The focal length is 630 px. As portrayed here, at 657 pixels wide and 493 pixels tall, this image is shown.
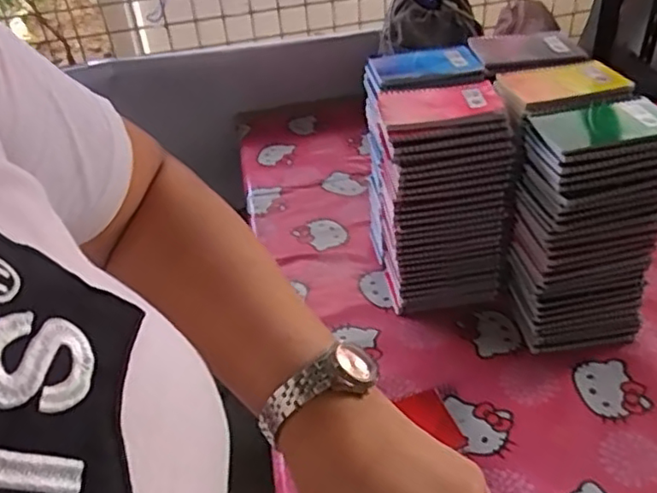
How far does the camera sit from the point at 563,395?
725 millimetres

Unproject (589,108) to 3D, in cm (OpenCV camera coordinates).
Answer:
(28.1, -14.8, 66.4)

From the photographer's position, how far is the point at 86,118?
0.33 metres

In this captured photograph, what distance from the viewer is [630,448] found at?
26.29 inches

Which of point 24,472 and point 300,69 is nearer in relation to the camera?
point 24,472

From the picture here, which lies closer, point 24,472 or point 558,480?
point 24,472

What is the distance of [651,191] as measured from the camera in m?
0.65

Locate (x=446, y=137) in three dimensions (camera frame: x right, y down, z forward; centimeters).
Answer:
(12.8, -11.8, 67.2)

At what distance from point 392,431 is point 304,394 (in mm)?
45

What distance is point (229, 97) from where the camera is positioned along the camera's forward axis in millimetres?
1356

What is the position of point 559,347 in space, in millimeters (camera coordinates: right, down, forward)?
(282, 123, 769)

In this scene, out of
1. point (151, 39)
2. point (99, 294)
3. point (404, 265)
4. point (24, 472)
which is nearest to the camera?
point (24, 472)

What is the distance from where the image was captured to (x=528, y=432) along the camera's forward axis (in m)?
0.69

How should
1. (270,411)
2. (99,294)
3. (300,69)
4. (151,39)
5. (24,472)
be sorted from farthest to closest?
(300,69) → (151,39) → (270,411) → (99,294) → (24,472)

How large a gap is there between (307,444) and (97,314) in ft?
0.38

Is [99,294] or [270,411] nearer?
[99,294]

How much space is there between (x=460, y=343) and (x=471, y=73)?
0.34 meters

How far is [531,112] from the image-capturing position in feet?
2.25

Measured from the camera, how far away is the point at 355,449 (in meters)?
0.29

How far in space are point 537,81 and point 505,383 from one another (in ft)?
1.18

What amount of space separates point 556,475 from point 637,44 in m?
1.10

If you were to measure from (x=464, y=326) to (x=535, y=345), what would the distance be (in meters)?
0.09

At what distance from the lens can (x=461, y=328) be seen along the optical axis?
2.661 feet
